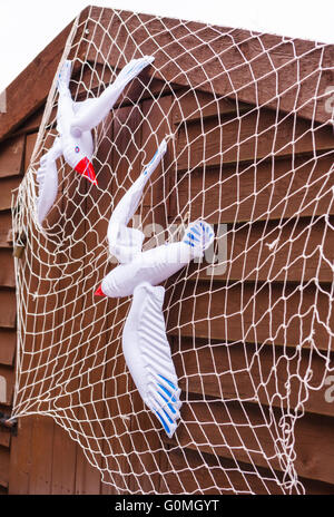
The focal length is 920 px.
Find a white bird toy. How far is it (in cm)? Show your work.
Location: (148, 296)
Edge pixels: (161, 143), (168, 435)
Apparent size = √((168 − 161)² + (435 − 143)²) = 292 px
Real size ≈ 79.4 cm
Distance from the camera = focal length × real size / apparent size = 920 × 79.4 / 292 = 250.2 cm
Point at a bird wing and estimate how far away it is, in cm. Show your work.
Location: (151, 355)
Edge pixels: (139, 284), (169, 437)
Apparent size = √((169 − 139)² + (437 − 284)²) = 156 px
Real size ≈ 42.3 cm
Distance from the camera = focal length × real size / apparent size = 920 × 42.3 / 156 = 249.5 cm
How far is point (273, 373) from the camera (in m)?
2.352
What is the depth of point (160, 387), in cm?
249.3
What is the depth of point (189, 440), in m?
2.509
